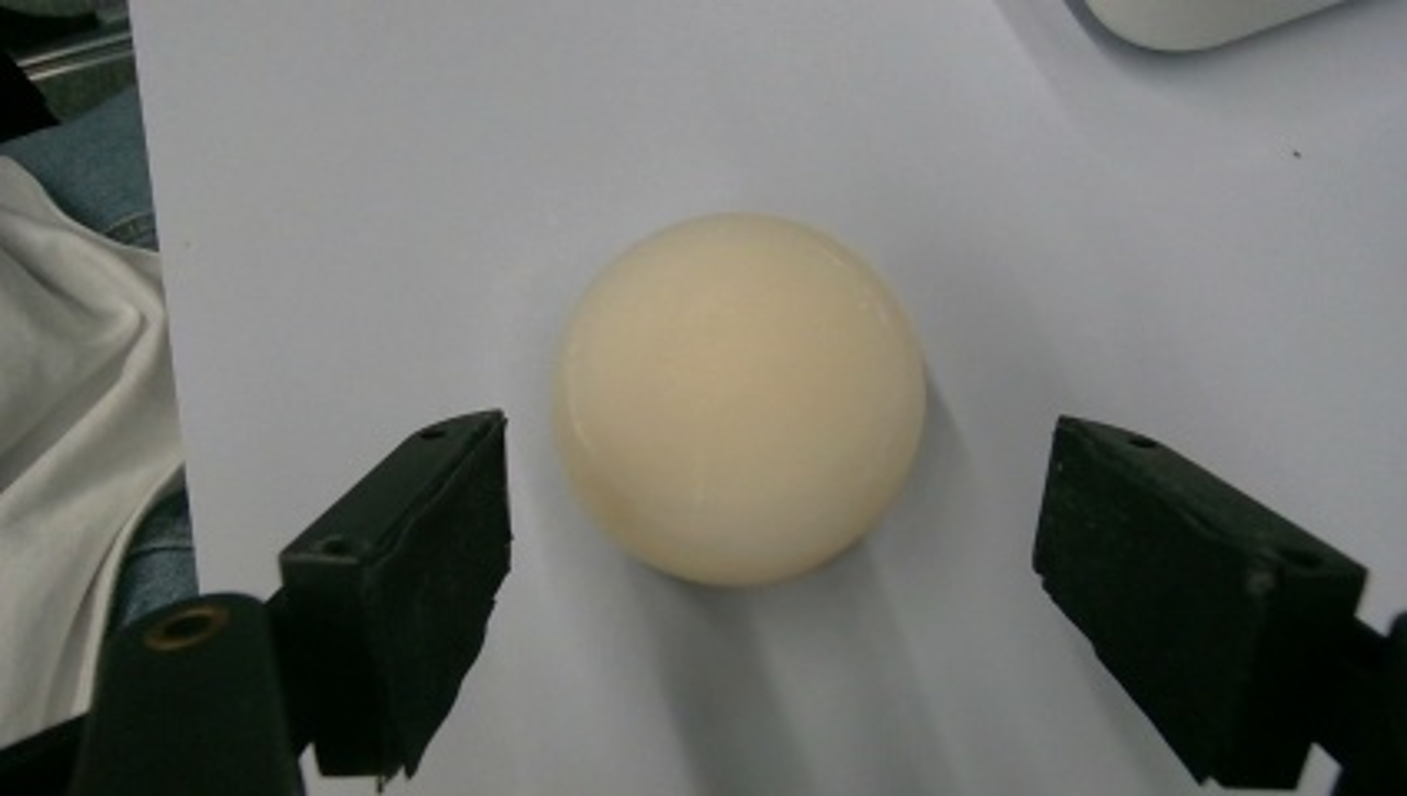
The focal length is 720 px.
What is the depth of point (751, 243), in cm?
13.1
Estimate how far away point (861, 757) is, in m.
0.135
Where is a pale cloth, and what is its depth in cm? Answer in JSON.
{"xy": [91, 436], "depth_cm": 23.7}
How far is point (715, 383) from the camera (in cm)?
12.1
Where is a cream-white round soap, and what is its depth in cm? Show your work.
Pixel: (741, 409)
Endpoints: (655, 565), (821, 233)
Span in the image = √((821 - 655)² + (565 - 233)²) = 371 px
Actual span ≈ 6.7 cm
Depth = focal length · actual span / span in the image = 720 · 6.7 / 371 = 13.0 cm
